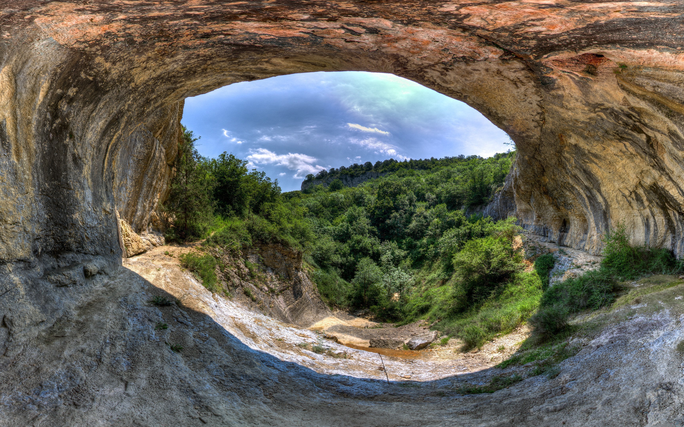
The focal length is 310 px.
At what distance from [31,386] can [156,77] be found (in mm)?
6304

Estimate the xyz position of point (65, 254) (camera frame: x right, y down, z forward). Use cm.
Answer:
(-564, 84, 632)

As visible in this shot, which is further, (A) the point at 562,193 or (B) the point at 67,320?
(A) the point at 562,193

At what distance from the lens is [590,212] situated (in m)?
11.4

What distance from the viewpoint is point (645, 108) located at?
261 inches

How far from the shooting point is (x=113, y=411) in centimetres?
451

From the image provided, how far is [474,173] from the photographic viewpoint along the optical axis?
3769cm

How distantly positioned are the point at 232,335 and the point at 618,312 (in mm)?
9987

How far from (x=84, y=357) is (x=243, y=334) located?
435 centimetres

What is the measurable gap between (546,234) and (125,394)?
717 inches

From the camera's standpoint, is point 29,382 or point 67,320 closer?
point 29,382

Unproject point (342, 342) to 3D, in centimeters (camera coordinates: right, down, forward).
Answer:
(5, 660, 1580)

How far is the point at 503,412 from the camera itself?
214 inches

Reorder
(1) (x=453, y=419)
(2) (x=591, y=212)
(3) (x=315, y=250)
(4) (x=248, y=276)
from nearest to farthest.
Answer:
(1) (x=453, y=419), (2) (x=591, y=212), (4) (x=248, y=276), (3) (x=315, y=250)

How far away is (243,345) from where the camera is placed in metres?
8.18

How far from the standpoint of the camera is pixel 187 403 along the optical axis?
516 cm

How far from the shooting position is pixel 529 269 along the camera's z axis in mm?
16047

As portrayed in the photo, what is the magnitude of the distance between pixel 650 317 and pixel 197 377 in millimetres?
9366

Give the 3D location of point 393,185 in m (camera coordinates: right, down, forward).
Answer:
(7.67, -4.21, 46.28)

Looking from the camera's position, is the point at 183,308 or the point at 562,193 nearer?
the point at 183,308

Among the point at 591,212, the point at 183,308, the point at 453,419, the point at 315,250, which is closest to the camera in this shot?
the point at 453,419

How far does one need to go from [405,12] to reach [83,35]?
5.62 metres

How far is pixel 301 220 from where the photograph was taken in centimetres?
2550
